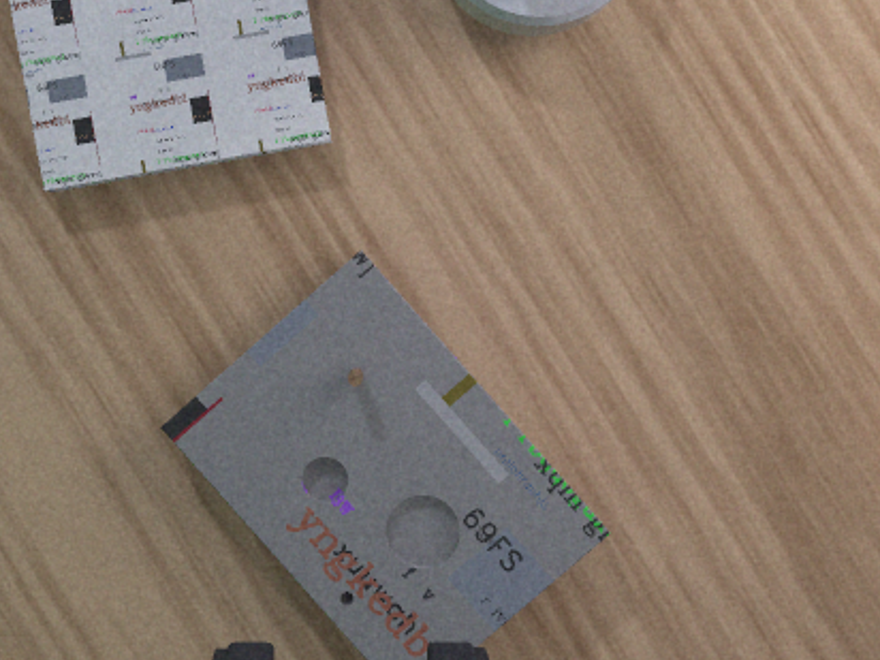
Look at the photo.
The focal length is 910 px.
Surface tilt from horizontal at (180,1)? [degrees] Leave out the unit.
0
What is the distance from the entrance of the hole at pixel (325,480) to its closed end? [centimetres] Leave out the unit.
0.4
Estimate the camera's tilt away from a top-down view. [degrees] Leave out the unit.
6
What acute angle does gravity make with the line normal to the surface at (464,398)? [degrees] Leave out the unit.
0
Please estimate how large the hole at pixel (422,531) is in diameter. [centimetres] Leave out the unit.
3.1
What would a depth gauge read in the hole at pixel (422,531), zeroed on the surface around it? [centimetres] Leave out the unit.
0.3
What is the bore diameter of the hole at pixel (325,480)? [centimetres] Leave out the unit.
2.0
